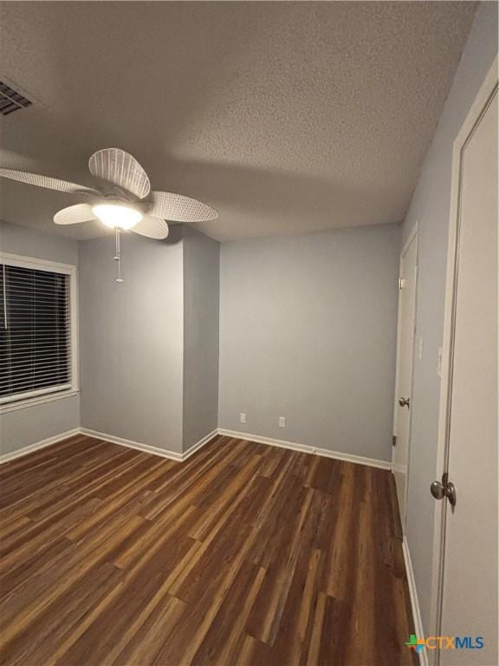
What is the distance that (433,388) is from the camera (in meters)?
1.18

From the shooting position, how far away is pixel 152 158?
160cm

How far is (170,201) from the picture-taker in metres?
1.50

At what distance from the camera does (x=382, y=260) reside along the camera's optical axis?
2.67 meters

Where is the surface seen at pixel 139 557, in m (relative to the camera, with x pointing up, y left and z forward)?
(-1.41, 0.69, 1.65)

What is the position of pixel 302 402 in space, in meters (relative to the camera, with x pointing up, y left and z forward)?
(-0.81, -0.62, 3.04)

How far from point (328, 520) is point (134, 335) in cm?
262

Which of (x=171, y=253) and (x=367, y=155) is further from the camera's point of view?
(x=171, y=253)

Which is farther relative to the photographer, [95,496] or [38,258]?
[38,258]

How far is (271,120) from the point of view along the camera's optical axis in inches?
50.0

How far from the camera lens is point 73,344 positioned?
338 cm

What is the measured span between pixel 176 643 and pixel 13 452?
8.89 ft

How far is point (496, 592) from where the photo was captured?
0.58m

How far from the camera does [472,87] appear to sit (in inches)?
32.7

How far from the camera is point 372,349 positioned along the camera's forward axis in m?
2.73

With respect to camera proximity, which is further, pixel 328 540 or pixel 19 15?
pixel 328 540

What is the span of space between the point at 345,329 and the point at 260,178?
176 centimetres

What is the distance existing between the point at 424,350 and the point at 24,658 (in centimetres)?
235

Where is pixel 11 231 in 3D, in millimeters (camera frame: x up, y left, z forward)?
(1060, 2498, 2738)

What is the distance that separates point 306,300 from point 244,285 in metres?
0.79

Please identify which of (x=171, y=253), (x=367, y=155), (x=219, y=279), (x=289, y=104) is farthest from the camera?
(x=219, y=279)

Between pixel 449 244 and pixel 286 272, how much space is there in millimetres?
2149

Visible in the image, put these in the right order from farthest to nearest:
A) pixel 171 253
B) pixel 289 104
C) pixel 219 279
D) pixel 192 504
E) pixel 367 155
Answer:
pixel 219 279 > pixel 171 253 > pixel 192 504 > pixel 367 155 > pixel 289 104
